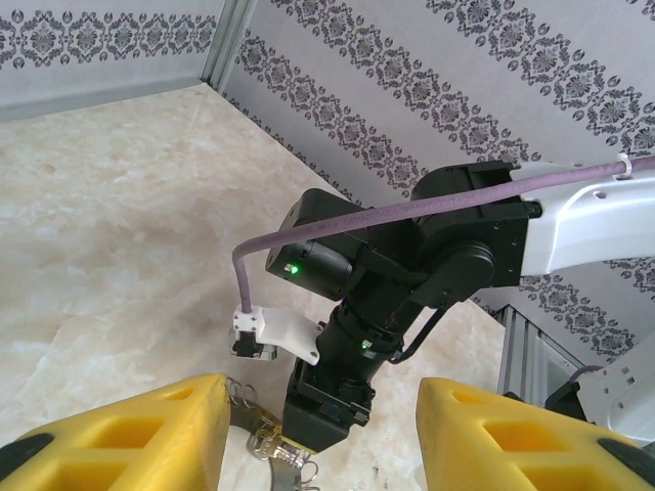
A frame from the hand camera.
Quick check: how far is the spot at [578, 390] from the spot at [257, 355]? (in mm)
Answer: ~356 mm.
How far is the spot at [229, 70] from where the picture was taken? (in mm)
Answer: ~793 mm.
What is the depth value of the spot at [520, 186]? (in mm)
Answer: ~222 mm.
Check whether the distance from the camera to the spot at [578, 390] is below 240 mm. (Y/N)
Answer: N.
Is the spot at [376, 315] or is the spot at [241, 121] the farther one from the camera?
Answer: The spot at [241, 121].
